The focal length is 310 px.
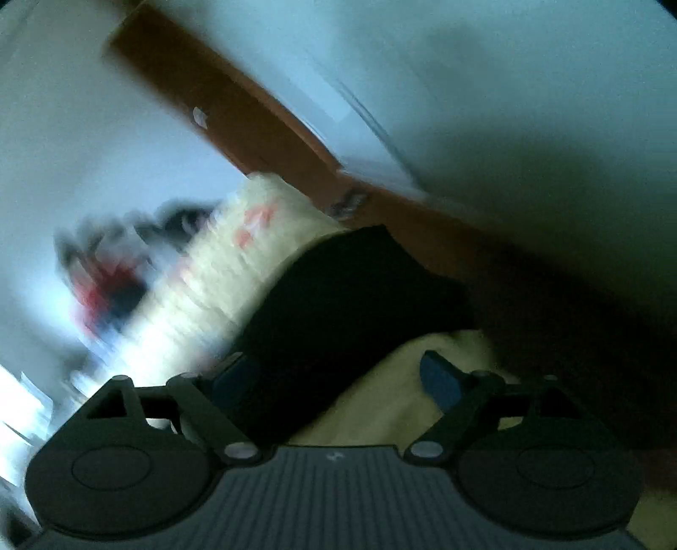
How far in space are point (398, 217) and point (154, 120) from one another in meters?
2.106

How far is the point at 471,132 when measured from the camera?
429 millimetres

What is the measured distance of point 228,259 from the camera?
1.349ft

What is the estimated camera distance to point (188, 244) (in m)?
2.027

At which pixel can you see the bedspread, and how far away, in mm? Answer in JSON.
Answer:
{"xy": [237, 270], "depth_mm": 362}

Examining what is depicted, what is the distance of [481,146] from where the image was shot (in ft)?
1.453

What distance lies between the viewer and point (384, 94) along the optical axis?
21.38 inches

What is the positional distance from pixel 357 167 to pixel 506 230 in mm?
845

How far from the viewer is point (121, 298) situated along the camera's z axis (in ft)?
5.656

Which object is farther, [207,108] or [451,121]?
[207,108]

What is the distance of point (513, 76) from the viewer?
0.255 metres

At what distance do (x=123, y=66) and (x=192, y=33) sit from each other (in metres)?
1.347

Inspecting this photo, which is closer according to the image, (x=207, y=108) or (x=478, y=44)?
(x=478, y=44)

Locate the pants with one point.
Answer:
(347,296)

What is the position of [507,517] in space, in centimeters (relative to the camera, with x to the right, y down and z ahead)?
(2.7, 3.7, 3.5)

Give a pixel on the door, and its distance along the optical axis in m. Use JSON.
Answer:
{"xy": [254, 127], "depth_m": 2.168}

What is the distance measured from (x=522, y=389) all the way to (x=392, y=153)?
85.7 cm

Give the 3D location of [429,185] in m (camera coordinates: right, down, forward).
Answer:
(0.256, -0.270, 0.815)

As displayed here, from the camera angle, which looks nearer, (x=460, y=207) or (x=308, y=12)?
(x=308, y=12)

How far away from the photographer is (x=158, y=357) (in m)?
0.460
